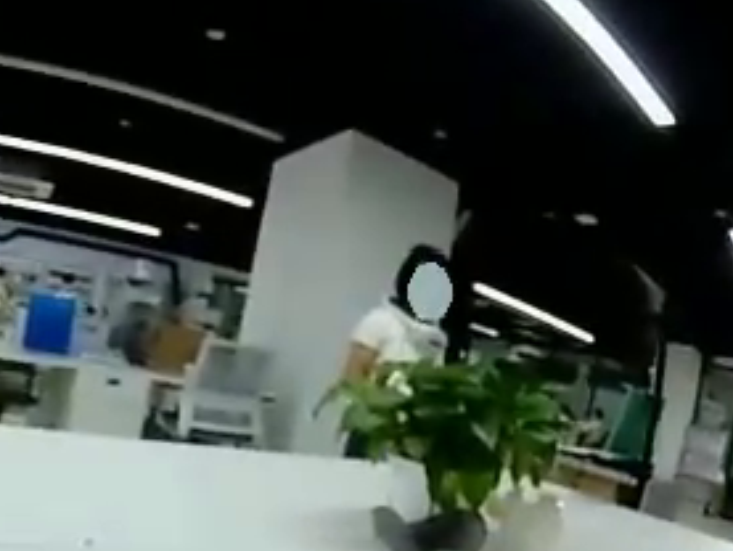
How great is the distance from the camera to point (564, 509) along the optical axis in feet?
4.262

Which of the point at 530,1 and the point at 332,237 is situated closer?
the point at 530,1

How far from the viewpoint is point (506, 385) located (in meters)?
0.824

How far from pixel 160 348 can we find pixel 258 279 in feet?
2.919

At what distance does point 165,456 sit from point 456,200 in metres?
2.923

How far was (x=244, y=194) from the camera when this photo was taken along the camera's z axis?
479.5cm

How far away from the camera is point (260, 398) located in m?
2.962

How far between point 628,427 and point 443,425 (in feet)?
4.467

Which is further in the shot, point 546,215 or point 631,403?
point 546,215

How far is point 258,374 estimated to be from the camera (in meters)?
3.031

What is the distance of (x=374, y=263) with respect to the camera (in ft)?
10.444

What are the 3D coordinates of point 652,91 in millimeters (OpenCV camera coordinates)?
(1271, -838, 2137)

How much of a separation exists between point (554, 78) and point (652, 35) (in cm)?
64.5

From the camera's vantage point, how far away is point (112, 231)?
181.69 inches

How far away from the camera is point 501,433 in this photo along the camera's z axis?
30.00 inches

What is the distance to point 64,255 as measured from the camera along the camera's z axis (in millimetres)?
4367

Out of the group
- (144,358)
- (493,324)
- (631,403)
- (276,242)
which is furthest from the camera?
(493,324)

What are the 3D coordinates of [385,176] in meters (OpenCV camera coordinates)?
(0.123, -0.590, 3.315)

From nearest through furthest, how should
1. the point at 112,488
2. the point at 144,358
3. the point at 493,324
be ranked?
the point at 112,488
the point at 144,358
the point at 493,324

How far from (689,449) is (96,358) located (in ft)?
18.062

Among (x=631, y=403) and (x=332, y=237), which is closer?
(x=631, y=403)

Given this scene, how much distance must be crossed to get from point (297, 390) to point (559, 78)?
2.176 metres

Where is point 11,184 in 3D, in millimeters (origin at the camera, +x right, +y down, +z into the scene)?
(-2982, -925, 4120)
